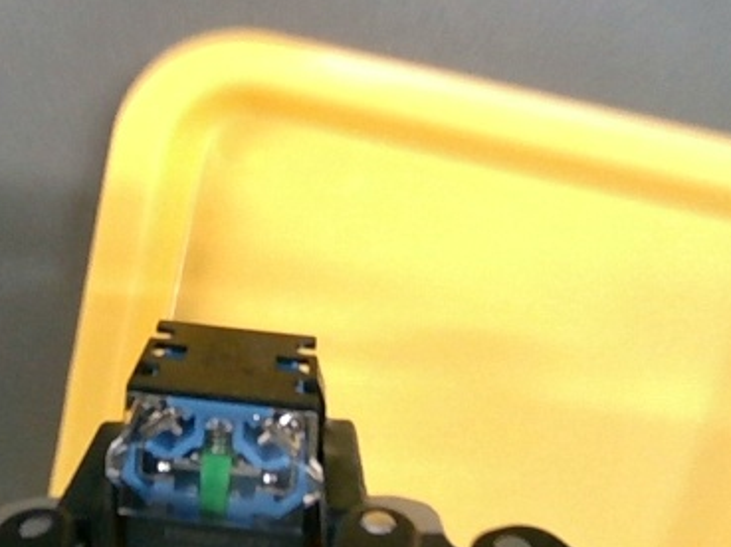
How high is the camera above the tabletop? Approximately 9.7 inches
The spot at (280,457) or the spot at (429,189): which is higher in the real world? The spot at (280,457)
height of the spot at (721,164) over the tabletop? Approximately 0.7 inches
